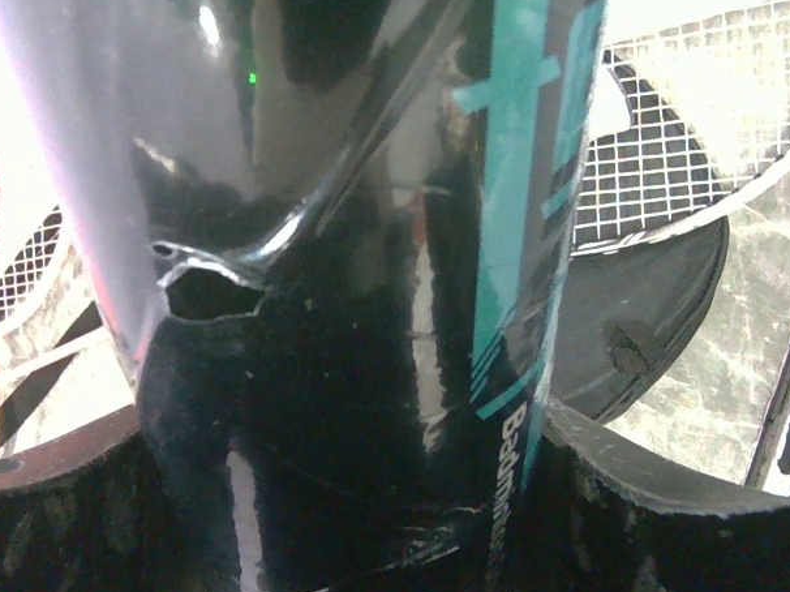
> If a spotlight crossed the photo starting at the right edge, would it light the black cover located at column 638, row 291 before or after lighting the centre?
before
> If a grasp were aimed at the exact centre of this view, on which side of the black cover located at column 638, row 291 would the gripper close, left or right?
left
